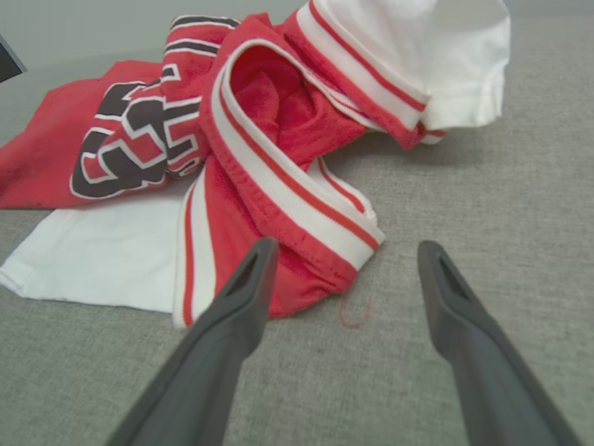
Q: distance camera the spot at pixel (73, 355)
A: approximately 5.8 in
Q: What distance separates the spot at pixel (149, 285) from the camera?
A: approximately 6.2 in
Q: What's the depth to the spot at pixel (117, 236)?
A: approximately 7.3 in
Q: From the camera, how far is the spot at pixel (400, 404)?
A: approximately 4.0 in
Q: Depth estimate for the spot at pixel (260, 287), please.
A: approximately 3.5 in
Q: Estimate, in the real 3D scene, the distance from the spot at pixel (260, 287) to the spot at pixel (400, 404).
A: approximately 2.2 in
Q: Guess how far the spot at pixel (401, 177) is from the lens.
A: approximately 6.3 in
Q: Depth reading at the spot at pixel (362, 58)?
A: approximately 6.0 in
